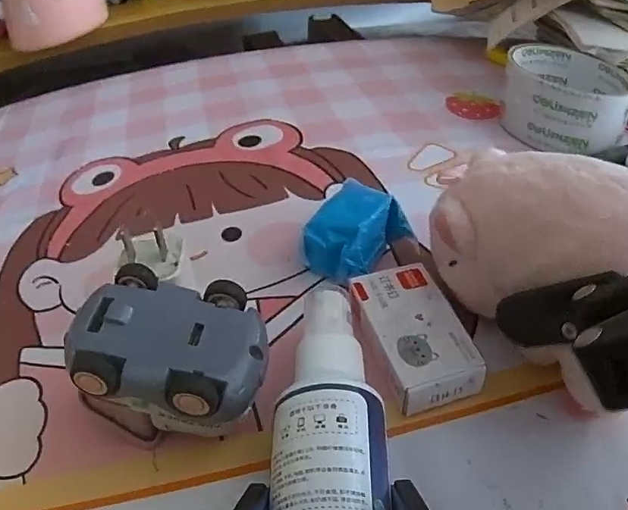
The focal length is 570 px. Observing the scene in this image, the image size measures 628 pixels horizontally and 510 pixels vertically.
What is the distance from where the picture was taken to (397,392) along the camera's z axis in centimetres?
18.2

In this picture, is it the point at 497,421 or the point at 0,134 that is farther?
the point at 0,134

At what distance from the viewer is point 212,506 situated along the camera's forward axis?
0.158 metres

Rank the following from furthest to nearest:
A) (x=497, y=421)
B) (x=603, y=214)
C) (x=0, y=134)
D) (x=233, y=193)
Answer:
1. (x=0, y=134)
2. (x=233, y=193)
3. (x=497, y=421)
4. (x=603, y=214)

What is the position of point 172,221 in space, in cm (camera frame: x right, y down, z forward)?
(-6.8, -1.7, 26.9)

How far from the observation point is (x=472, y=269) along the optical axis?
18.8 cm

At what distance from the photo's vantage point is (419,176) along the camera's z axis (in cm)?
28.9

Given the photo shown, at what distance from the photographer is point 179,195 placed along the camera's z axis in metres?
0.285

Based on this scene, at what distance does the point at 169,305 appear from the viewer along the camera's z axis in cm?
16.5

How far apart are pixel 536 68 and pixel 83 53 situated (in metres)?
0.377

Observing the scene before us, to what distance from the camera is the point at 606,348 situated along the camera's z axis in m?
0.110

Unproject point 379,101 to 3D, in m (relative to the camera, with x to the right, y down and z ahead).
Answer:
(0.041, -0.100, 0.358)

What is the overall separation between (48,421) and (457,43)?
417 mm

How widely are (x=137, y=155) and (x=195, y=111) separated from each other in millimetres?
58

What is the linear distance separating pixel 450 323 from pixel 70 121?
1.012ft

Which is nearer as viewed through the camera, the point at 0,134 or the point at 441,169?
the point at 441,169

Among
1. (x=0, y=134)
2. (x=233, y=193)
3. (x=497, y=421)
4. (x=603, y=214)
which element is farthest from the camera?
(x=0, y=134)

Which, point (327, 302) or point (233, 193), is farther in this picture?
point (233, 193)

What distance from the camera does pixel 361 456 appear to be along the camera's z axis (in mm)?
128

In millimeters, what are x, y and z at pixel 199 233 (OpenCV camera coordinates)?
(-53, -11, 260)

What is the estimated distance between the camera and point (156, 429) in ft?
0.564
